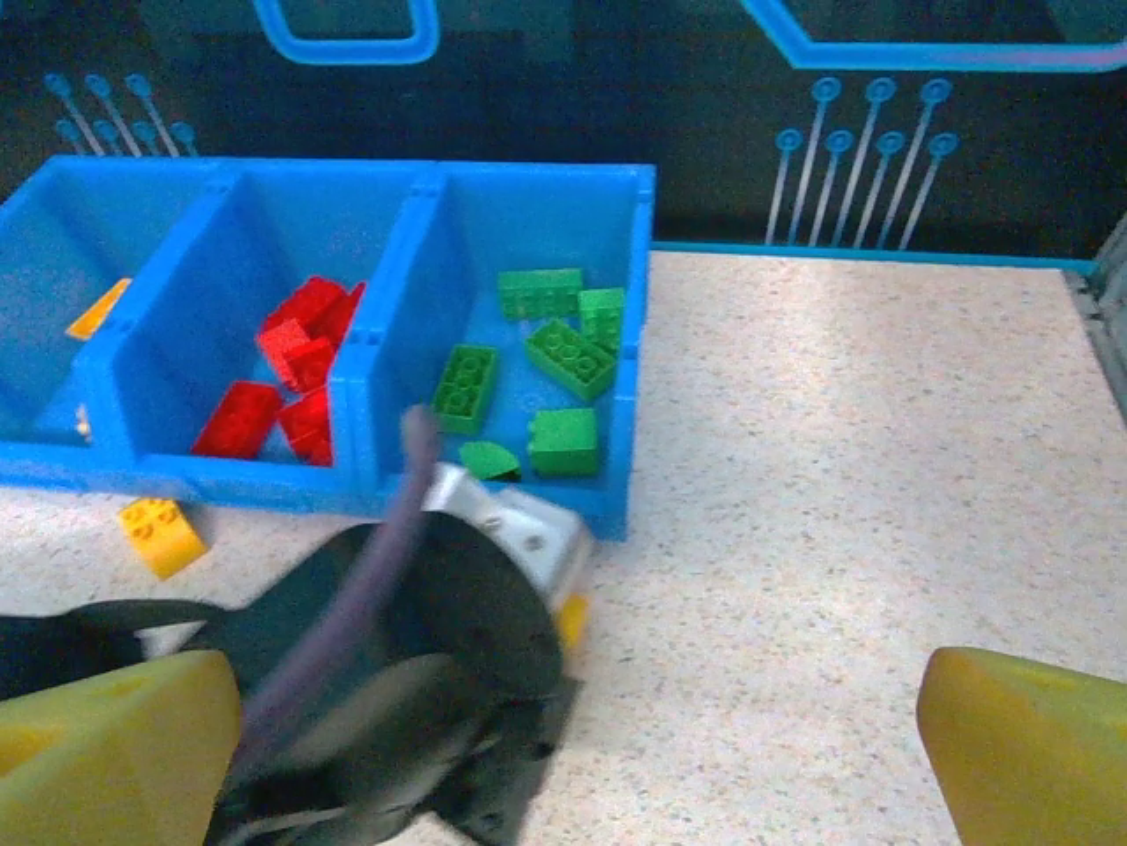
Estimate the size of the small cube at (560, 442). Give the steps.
Physical size ≈ 4.1 cm
Edge pixels: (530, 442), (597, 442)
Apparent size = 597 - 530 = 67 px
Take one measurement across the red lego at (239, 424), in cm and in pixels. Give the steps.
Physical size ≈ 3.8 cm
Edge pixels: (216, 410), (265, 439)
Apparent size = √((265 - 216)² + (439 - 410)²) = 57 px
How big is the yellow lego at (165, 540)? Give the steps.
Physical size ≈ 5.3 cm
Edge pixels: (138, 500), (183, 566)
Apparent size = √((183 - 138)² + (566 - 500)²) = 80 px
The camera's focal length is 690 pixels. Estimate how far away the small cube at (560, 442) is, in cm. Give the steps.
Depth = focal length · physical size / apparent size = 690 · 4.1 / 67 = 42.2 cm
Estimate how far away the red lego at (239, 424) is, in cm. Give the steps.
Depth = focal length · physical size / apparent size = 690 · 3.8 / 57 = 46.0 cm
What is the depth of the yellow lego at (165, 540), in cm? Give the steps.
Depth = focal length · physical size / apparent size = 690 · 5.3 / 80 = 45.7 cm
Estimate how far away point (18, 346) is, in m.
0.49
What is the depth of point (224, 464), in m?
0.41
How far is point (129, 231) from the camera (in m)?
0.55
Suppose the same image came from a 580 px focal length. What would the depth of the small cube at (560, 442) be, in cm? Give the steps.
Depth = focal length · physical size / apparent size = 580 · 4.1 / 67 = 35.5 cm
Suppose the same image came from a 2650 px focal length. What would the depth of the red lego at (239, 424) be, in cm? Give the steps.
Depth = focal length · physical size / apparent size = 2650 · 3.8 / 57 = 176.7 cm
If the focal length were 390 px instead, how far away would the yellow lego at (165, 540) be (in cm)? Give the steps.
Depth = focal length · physical size / apparent size = 390 · 5.3 / 80 = 25.8 cm
